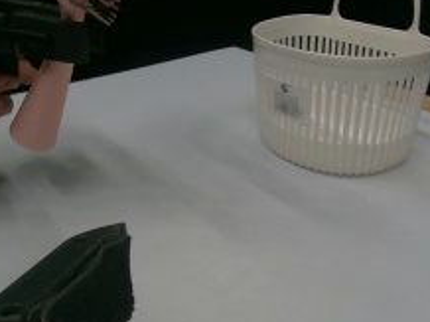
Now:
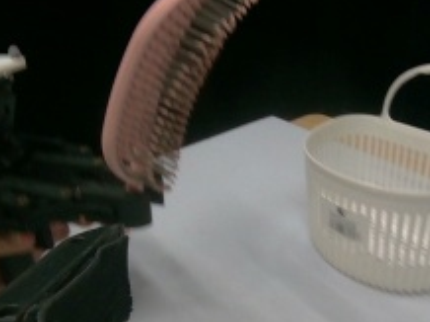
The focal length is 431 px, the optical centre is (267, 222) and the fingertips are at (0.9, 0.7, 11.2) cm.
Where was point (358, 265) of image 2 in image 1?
[302, 148]
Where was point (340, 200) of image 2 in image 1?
[283, 75]
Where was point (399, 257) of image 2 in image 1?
[341, 137]
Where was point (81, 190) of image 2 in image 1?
[15, 15]
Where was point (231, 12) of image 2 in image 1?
out of view
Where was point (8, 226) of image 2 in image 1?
out of view
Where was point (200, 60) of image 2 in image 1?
out of view
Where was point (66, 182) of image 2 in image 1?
out of view
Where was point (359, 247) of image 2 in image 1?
[302, 126]
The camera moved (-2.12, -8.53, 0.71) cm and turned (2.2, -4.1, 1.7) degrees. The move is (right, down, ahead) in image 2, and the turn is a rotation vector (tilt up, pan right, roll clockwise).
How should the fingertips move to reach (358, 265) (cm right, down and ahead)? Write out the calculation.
In image 1: (302, 148)
Lens distortion: small
Corrected for the turn = (302, 148) rotated by (-2.2, 4.1, -1.7) degrees = (331, 163)
Shift in y = 163 - 265 = -102 px
Pixels from centre = 163 - 222 = -59 px
Depth = (focal length * move down - pixels from centre * move ahead) / shift = (431 * (-8.53) - (-59) * 0.71) / (-102) = (-3676.43 - (-41.89)) / (-102) = -3634.54 / (-102) = 35.6 cm
Right of the camera = (x - centre x) * depth / focal length = (358 - 267) * 35.6 / 431 = 7.5 cm
Down from the camera = (y - centre y) * depth / focal length = (265 - 222) * 35.6 / 431 = 3.6 cm
From the fingertips = (right, down, depth) - fingertips = (7.5, 3.6, 35.6) - (0.9, 0.7, 11.2) = (6.6, 2.9, 24.4) cm
If I closed now, would that point be between the fingertips? no
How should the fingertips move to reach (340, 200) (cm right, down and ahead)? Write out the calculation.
In image 1: (283, 75)
Lens distortion: small
Corrected for the turn = (283, 75) rotated by (-2.2, 4.1, -1.7) degrees = (310, 92)
Shift in y = 92 - 200 = -108 px
Pixels from centre = 92 - 222 = -130 px
Depth = (focal length * move down - pixels from centre * move ahead) / shift = (431 * (-8.53) - (-130) * 0.71) / (-108) = (-3676.43 - (-92.3)) / (-108) = -3584.13 / (-108) = 33.2 cm
Right of the camera = (x - centre x) * depth / focal length = (340 - 267) * 33.2 / 431 = 5.6 cm
Down from the camera = (y - centre y) * depth / focal length = (200 - 222) * 33.2 / 431 = -1.7 cm
From the fingertips = (right, down, depth) - fingertips = (5.6, -1.7, 33.2) - (0.9, 0.7, 11.2) = (4.7, -2.4, 22.0) cm
If I closed now, would that point be between the fingertips? no
